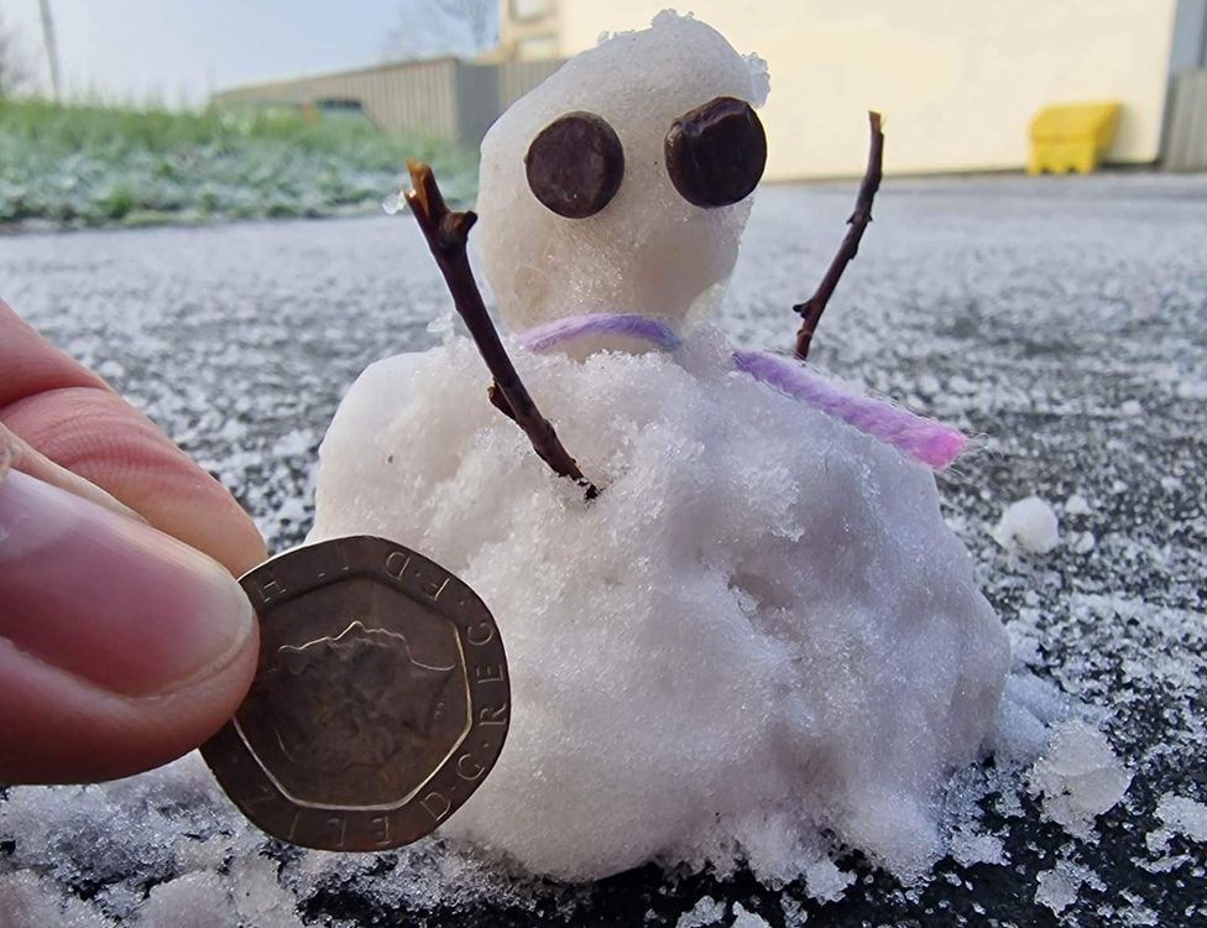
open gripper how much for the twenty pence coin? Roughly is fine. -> 1 inch
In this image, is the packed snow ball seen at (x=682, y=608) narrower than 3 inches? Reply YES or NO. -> YES
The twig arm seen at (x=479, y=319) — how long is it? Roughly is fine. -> 1 inch
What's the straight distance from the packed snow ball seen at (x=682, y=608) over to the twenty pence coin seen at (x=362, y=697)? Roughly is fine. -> 1 inch
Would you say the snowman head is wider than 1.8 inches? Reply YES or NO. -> NO
